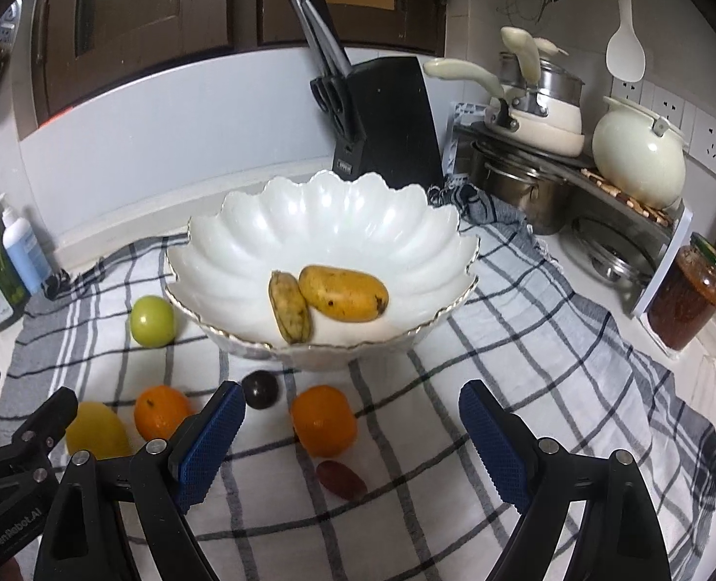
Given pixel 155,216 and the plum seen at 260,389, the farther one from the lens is pixel 155,216.
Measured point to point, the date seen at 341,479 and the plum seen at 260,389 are 3in apart.
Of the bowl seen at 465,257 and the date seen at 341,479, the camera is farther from the bowl.
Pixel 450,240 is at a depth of 11in.
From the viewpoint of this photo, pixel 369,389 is 9in away.
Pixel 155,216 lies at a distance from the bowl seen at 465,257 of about 17in.
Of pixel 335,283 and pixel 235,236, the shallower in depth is pixel 335,283.
